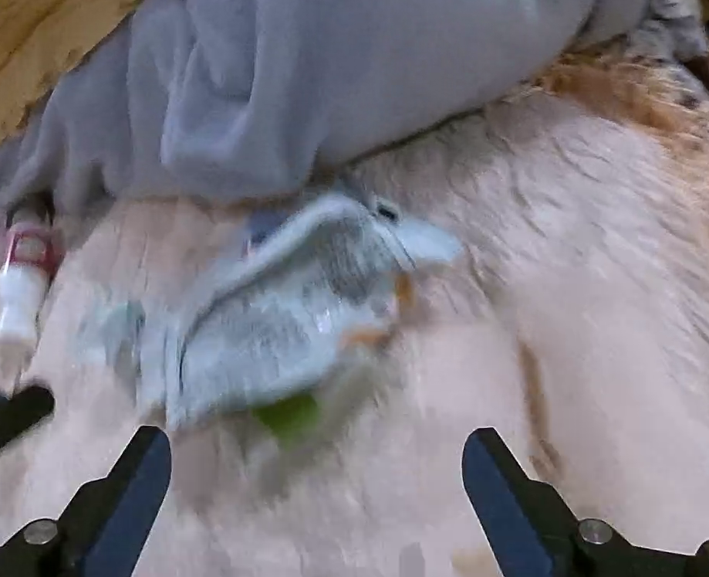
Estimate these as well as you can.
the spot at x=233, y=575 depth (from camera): 0.174 m
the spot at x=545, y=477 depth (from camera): 0.145 m
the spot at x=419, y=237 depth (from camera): 0.186 m
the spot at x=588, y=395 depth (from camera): 0.148 m
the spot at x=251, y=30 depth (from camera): 0.161 m
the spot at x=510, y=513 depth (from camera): 0.085 m
